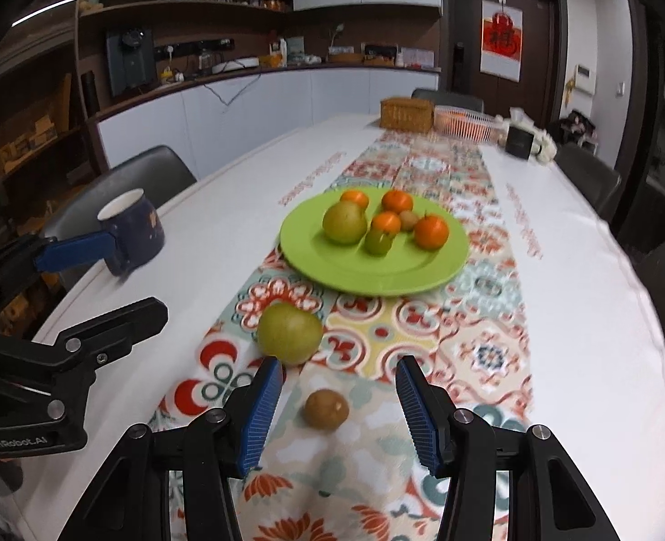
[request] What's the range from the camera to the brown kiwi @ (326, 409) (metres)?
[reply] 0.16
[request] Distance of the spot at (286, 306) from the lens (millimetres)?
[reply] 197
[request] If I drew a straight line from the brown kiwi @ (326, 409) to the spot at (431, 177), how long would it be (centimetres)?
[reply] 46
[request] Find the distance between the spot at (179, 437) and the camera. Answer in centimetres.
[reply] 7
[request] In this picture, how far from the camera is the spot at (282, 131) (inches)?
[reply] 61
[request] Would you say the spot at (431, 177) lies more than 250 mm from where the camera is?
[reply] yes
